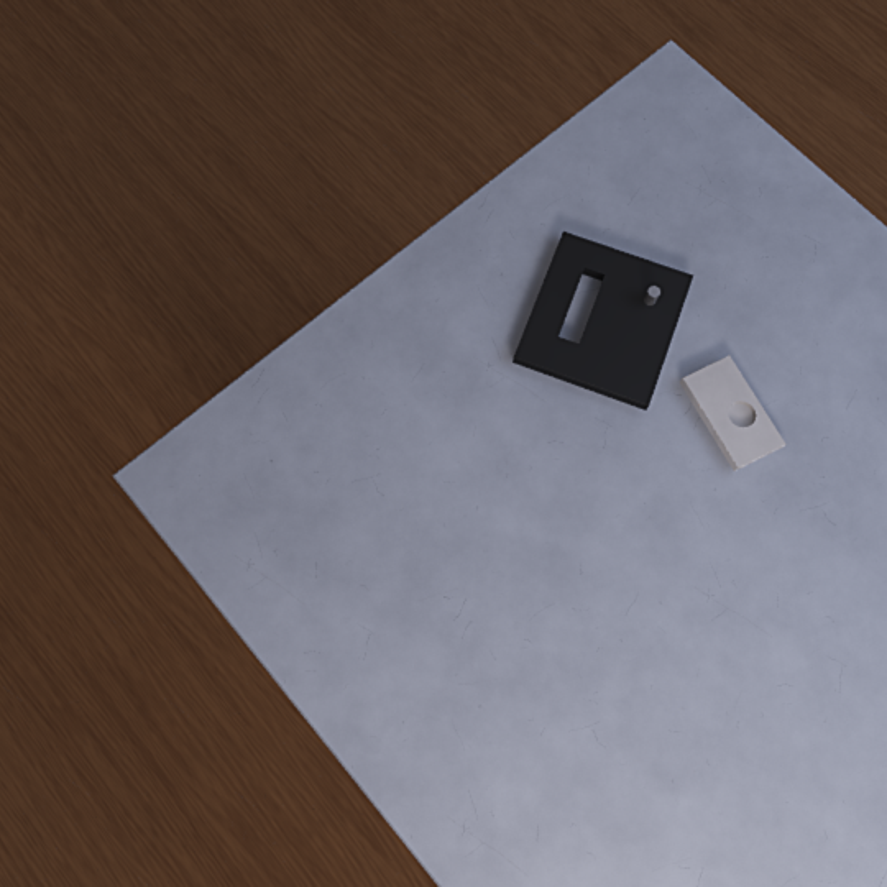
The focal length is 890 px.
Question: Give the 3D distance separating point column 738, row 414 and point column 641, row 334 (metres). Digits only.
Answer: 0.12

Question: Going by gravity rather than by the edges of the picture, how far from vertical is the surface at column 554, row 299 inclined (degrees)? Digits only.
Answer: 90

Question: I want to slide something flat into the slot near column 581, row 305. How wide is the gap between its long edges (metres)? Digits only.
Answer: 0.02

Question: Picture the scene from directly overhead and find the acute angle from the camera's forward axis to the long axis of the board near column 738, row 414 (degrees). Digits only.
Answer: 28

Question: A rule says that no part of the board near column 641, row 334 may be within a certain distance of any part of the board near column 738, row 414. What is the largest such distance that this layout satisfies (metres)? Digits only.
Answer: 0.02

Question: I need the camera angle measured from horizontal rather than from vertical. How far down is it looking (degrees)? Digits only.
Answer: 74

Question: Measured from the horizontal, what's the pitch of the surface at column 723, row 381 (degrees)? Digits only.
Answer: 0

